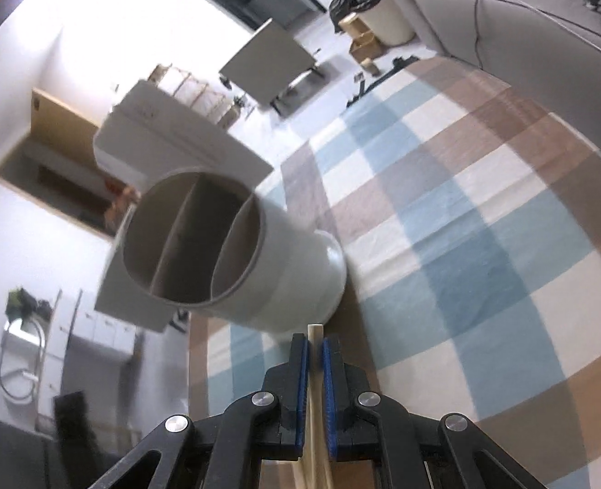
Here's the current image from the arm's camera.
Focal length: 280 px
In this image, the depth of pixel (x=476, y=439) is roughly 51 millimetres.
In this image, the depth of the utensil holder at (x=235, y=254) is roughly 219 millimetres.
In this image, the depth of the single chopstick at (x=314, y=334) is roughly 125 millimetres.
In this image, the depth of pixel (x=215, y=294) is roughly 206 millimetres.
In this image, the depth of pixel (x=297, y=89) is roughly 1672 millimetres.
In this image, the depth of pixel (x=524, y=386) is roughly 120 millimetres.
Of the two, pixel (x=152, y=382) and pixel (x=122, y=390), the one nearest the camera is pixel (x=152, y=382).
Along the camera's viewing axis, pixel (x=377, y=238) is 264 millimetres out.
